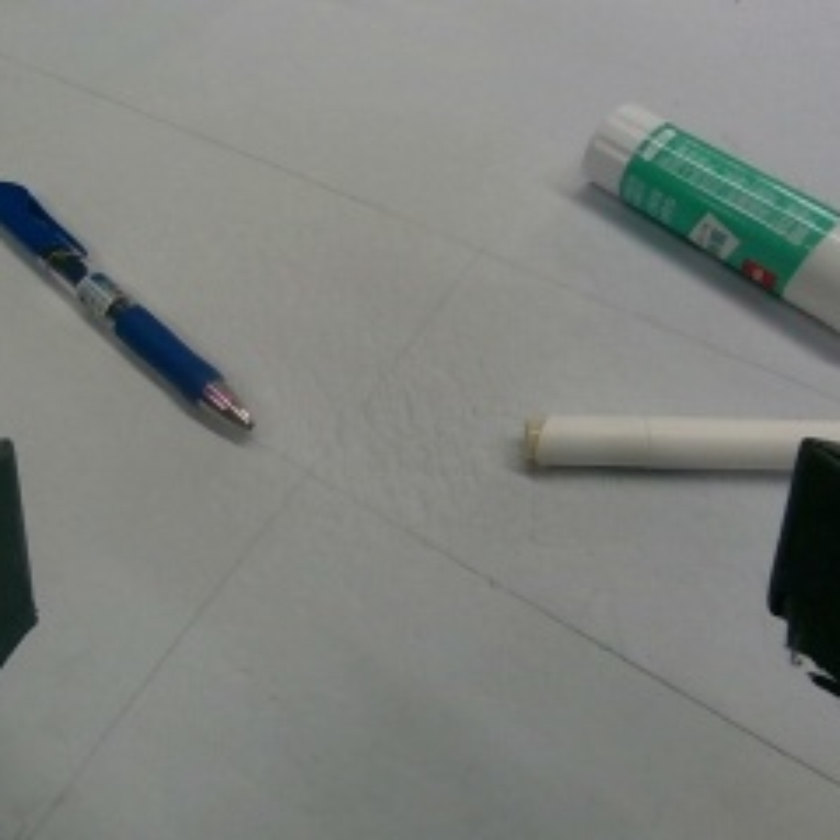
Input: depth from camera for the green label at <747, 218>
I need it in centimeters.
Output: 20.8 cm or so.
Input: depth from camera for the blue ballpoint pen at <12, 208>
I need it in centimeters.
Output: 25.7 cm or so.
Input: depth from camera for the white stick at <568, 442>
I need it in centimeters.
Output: 19.0 cm or so.
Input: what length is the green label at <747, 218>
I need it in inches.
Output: It measures roughly 2.2 in.
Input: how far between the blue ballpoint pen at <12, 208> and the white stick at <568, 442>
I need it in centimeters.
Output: About 19.6 cm, straight-line.
